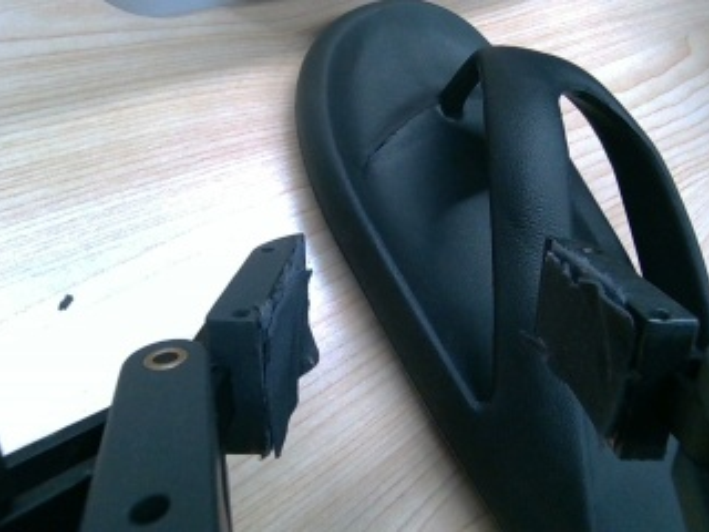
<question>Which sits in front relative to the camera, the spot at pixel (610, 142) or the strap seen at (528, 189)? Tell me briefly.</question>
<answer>That's the strap seen at (528, 189).</answer>
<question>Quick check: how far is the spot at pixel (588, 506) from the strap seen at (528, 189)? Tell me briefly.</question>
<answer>Close to 3.7 inches.</answer>
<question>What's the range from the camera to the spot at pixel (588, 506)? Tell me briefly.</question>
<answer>About 5.2 inches from the camera.</answer>
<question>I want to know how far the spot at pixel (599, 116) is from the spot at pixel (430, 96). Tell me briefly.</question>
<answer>Close to 2.6 inches.</answer>
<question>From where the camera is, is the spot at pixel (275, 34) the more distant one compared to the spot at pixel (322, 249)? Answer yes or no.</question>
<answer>Yes</answer>
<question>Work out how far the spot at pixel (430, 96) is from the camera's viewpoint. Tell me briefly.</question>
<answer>7.9 inches, roughly.</answer>
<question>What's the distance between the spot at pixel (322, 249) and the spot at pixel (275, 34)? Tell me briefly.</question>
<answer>I'd say 3.9 inches.</answer>
